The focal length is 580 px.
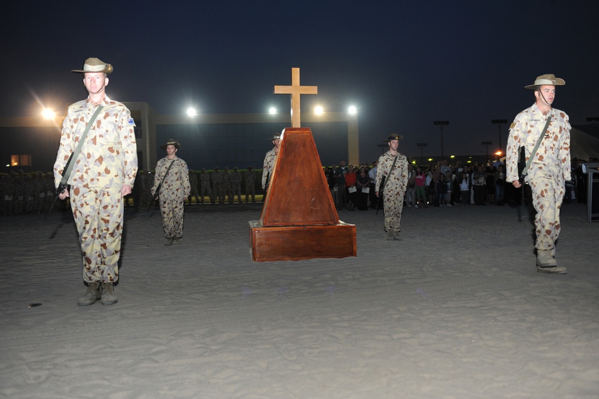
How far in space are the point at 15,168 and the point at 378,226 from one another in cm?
5084

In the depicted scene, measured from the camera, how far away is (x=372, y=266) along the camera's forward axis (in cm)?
744

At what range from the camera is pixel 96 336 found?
4.39m

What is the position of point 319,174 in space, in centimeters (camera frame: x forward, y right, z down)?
(820, 28, -35)

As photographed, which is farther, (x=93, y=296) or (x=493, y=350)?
(x=93, y=296)

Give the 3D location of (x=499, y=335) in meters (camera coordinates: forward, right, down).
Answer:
(4.19, 1.45, 0.99)

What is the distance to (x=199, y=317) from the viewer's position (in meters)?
4.93

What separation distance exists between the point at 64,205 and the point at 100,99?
1944 cm

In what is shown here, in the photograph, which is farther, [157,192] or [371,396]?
[157,192]

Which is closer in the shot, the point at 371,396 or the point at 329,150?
the point at 371,396

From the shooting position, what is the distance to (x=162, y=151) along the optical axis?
165 feet

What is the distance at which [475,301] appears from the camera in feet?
17.6

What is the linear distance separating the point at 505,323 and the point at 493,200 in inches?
718

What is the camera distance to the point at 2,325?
477 cm

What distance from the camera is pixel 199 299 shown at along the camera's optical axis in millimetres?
5703

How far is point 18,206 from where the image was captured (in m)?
22.1

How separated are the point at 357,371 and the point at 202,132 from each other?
50.8 metres

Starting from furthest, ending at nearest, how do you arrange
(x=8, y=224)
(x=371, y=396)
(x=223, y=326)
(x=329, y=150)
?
(x=329, y=150), (x=8, y=224), (x=223, y=326), (x=371, y=396)

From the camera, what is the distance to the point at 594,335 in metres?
4.15

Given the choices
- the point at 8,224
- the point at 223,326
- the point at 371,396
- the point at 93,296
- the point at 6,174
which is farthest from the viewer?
the point at 6,174

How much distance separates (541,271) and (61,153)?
535 cm

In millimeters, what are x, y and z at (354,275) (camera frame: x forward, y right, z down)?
(6785, 649, 895)

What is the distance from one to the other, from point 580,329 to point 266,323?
238cm
